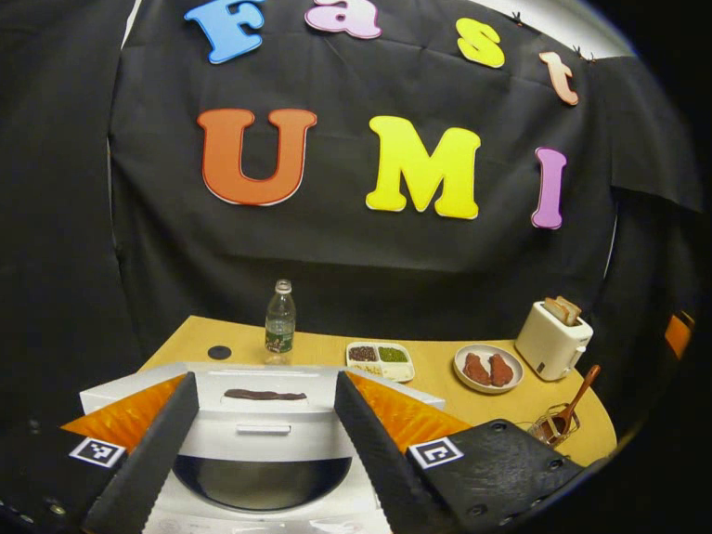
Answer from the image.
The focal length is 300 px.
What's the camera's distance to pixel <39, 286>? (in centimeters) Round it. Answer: 40
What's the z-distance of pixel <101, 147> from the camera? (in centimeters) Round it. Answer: 52
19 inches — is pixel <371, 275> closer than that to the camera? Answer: No
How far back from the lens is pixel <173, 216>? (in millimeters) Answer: 695
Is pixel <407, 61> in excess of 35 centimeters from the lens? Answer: Yes
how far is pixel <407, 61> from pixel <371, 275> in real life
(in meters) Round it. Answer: 0.72
